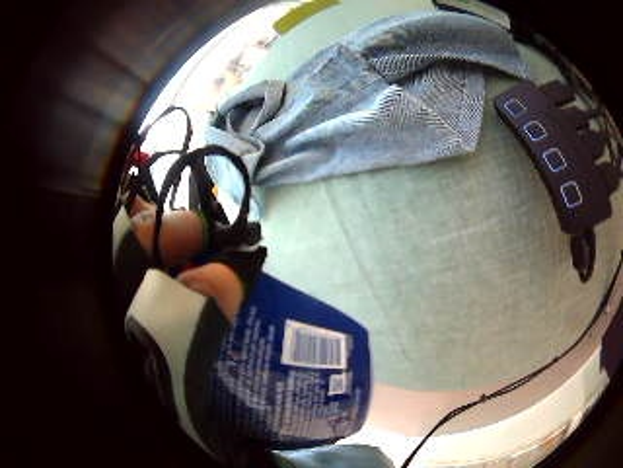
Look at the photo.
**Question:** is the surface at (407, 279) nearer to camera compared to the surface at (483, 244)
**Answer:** no

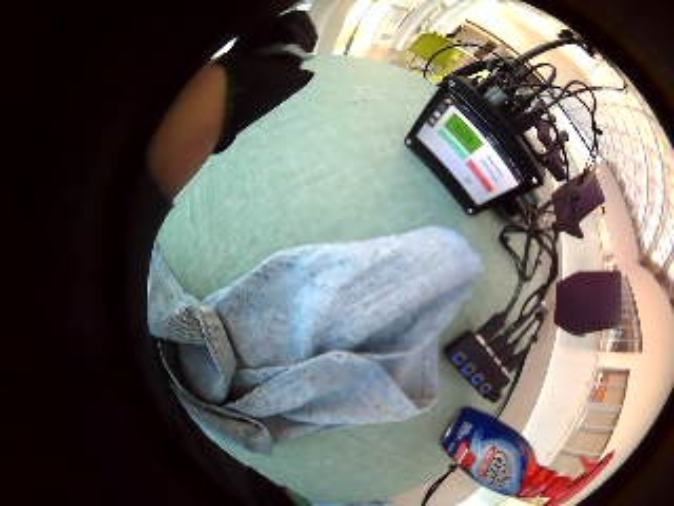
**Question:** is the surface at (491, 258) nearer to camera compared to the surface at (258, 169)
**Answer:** no

